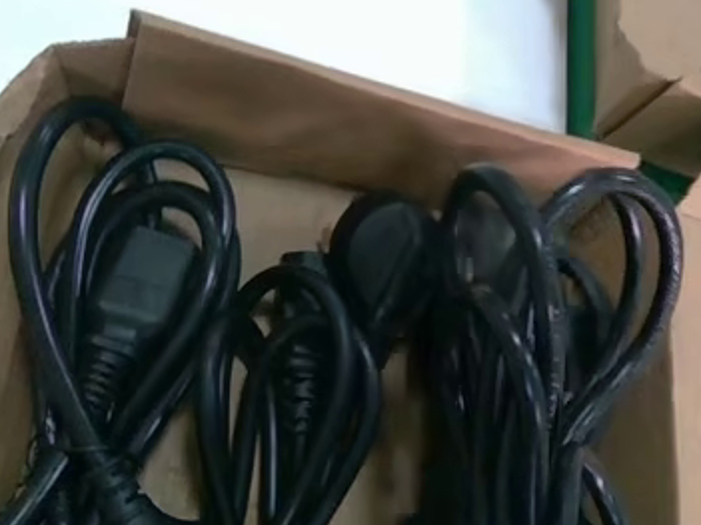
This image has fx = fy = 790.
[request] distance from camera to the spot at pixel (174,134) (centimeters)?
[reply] 26.0cm
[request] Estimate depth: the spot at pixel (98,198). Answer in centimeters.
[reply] 23.3cm
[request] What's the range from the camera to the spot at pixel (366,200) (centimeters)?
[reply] 24.5cm
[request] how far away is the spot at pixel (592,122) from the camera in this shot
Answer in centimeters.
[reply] 32.2cm
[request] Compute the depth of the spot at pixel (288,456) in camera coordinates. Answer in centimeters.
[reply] 24.3cm
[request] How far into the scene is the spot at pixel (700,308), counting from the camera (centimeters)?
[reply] 26.2cm
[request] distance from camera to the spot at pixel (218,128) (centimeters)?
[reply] 25.8cm
